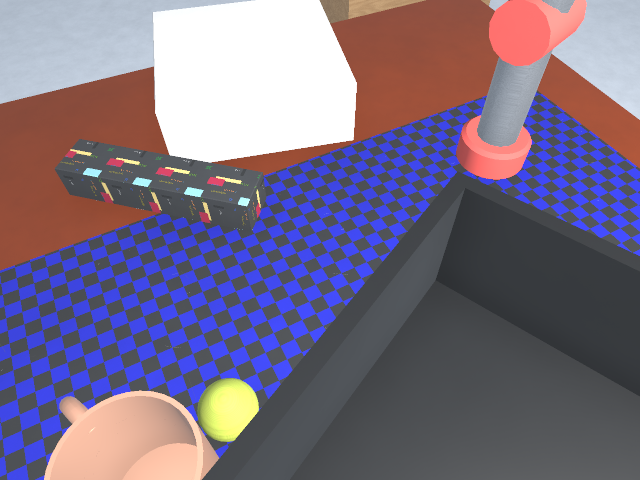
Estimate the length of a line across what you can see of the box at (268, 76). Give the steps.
Actual span ≈ 19.7 cm
Edges: (155, 90), (349, 67)
Span in the image = √((349 - 155)² + (90 - 67)²) = 195 px
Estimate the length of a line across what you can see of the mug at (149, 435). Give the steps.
Actual span ≈ 7.6 cm
Edges: (63, 435), (204, 435)
Span in the image = 204 - 63 = 141 px
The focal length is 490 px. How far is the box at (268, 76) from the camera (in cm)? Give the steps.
Depth = focal length · actual span / span in the image = 490 · 19.7 / 195 = 49.5 cm
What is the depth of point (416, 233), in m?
0.319
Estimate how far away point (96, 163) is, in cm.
48.0
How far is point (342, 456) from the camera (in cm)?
34.6
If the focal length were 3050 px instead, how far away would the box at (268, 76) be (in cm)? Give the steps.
Depth = focal length · actual span / span in the image = 3050 · 19.7 / 195 = 308.1 cm
